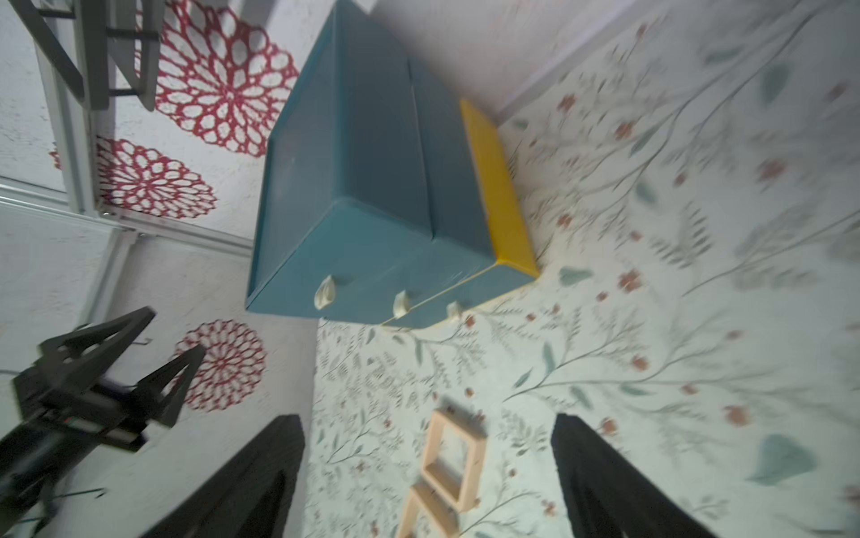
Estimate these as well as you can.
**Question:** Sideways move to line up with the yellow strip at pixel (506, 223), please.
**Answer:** 3.0 inches to the right

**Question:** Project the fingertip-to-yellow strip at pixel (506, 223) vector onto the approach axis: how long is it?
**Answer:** 8.6 inches

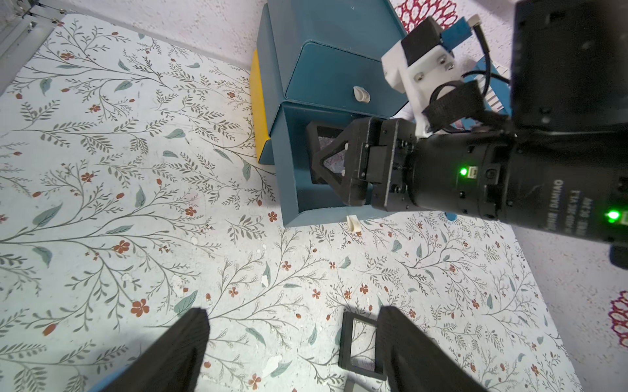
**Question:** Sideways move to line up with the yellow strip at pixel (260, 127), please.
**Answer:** 2.6 inches to the left

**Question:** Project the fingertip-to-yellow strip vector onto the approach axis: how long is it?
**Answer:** 12.8 inches

